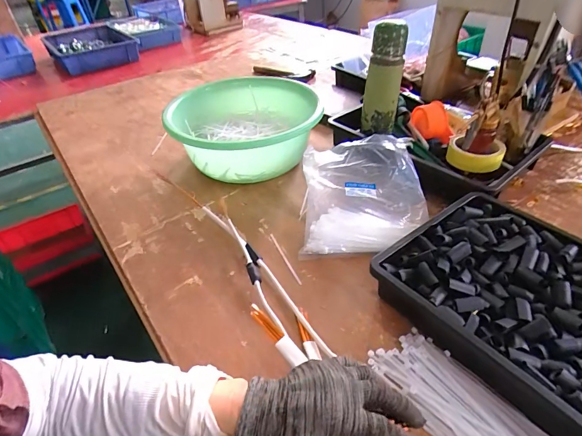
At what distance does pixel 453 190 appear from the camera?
22.99 inches

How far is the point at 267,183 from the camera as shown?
0.707 meters

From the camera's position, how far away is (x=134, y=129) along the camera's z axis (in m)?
0.918

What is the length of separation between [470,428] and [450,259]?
7.44 inches

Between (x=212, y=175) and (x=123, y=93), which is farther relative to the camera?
(x=123, y=93)

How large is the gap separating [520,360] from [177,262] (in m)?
0.461

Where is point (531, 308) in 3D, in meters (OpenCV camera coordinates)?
(0.281, 0.106, 0.415)

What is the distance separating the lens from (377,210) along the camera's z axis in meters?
0.575

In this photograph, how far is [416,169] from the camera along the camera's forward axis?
62.1 centimetres

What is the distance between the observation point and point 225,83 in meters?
0.822

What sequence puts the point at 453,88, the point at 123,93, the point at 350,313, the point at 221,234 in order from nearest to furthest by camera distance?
the point at 350,313, the point at 221,234, the point at 453,88, the point at 123,93

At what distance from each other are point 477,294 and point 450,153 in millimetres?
342

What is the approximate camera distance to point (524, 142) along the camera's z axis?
2.132ft

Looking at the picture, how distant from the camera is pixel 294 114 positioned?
2.823 ft

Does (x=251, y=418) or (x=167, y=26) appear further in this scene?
(x=167, y=26)

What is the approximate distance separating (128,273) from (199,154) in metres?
0.237

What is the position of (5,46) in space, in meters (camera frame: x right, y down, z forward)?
(-1.173, -0.705, 1.462)

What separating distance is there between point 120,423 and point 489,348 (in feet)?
1.183

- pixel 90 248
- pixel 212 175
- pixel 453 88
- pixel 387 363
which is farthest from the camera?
pixel 90 248

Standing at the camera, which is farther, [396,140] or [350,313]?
[396,140]

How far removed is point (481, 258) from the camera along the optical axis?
0.459 metres

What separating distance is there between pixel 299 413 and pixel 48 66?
5.209 feet

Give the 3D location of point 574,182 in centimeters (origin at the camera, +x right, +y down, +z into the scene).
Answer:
(51.5, -6.5, 64.7)
